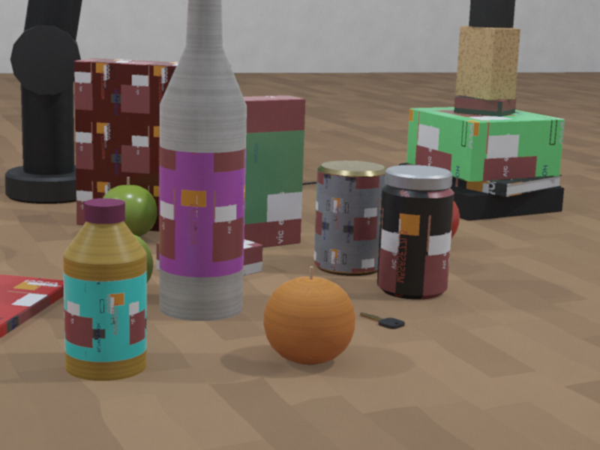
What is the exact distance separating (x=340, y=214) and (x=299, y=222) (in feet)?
0.475

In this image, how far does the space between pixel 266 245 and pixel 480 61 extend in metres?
0.429

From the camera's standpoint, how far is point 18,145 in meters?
1.827

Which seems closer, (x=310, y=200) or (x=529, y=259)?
(x=529, y=259)

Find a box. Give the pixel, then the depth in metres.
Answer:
[484, 106], 1.390 metres

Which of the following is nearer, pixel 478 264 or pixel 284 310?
pixel 284 310

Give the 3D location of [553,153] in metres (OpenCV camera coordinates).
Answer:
(0.342, -0.097, 1.387)

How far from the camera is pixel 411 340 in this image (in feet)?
2.859

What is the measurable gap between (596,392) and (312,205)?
0.679 metres

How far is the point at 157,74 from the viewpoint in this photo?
1.182 m

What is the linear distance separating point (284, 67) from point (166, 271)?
274.2 cm

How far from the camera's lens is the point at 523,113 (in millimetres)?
1432

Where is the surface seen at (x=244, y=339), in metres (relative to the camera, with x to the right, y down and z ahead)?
(-0.046, 0.096, 0.861)

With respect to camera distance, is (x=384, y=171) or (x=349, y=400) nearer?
(x=349, y=400)

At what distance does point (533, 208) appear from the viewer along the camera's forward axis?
139.0cm

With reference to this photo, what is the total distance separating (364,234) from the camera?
105.1 cm

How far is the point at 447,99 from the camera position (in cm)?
287.4

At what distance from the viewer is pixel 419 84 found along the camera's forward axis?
10.874ft
